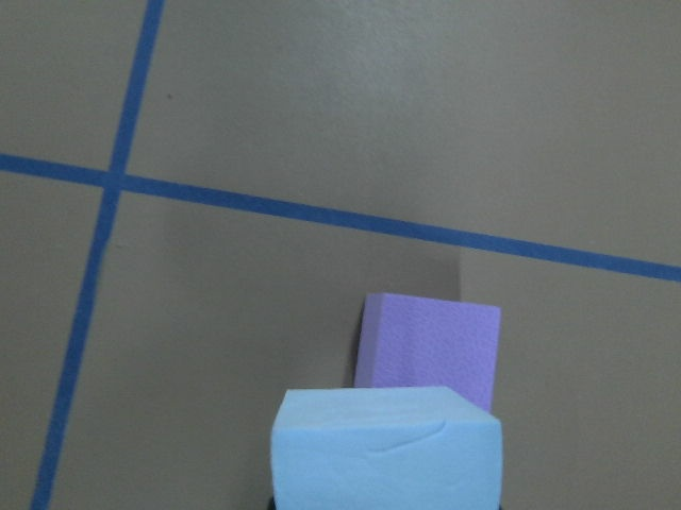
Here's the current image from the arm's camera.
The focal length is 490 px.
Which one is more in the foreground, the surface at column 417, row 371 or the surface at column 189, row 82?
The surface at column 417, row 371

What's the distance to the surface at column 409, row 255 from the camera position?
~31.6 cm

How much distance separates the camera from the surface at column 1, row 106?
~29.5 cm

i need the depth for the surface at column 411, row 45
~32.5 cm

